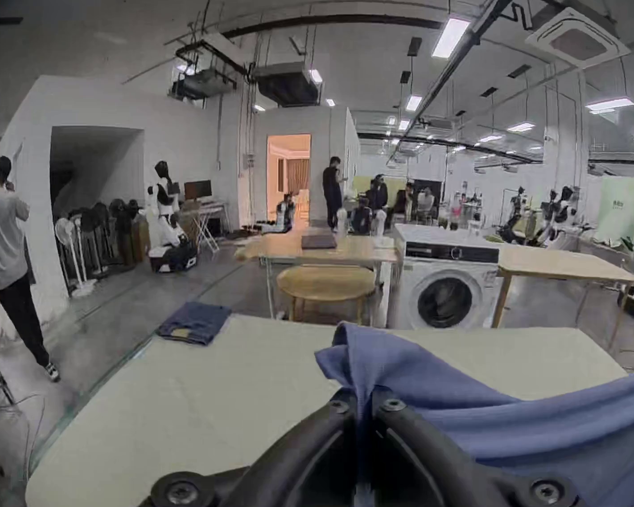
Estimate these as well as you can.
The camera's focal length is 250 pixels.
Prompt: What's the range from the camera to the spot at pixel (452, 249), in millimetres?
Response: Somewhere near 1241 millimetres.

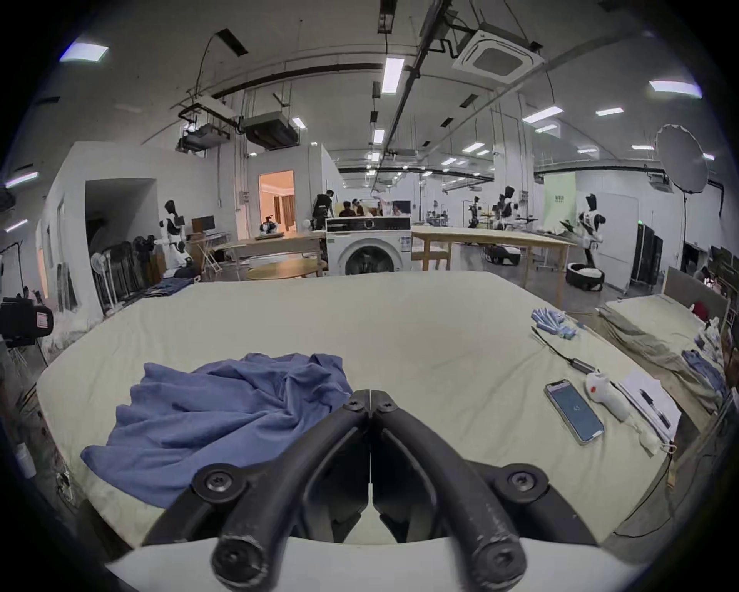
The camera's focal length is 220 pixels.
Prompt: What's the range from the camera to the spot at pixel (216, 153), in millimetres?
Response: Somewhere near 4264 millimetres.

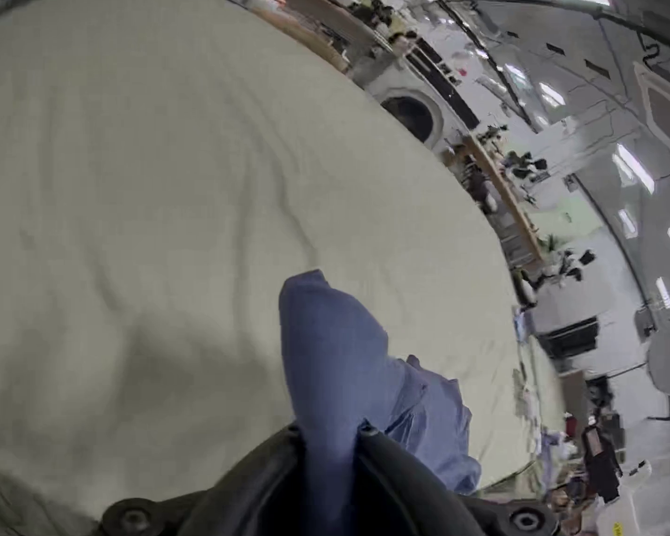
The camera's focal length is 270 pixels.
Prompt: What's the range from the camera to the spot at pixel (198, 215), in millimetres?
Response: Somewhere near 219 millimetres.

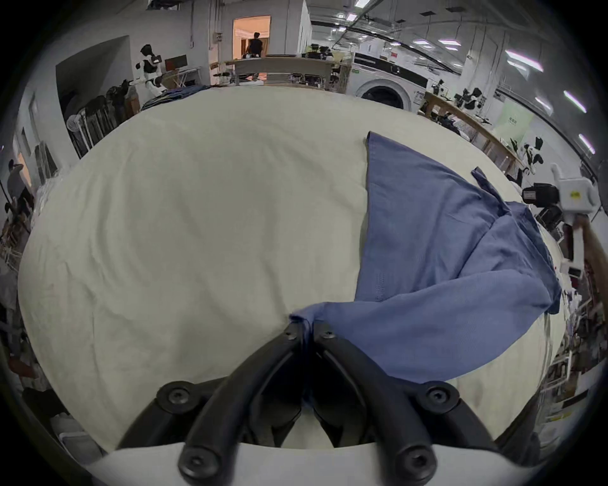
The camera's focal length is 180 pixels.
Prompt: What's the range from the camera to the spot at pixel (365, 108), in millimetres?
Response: Somewhere near 477 millimetres.

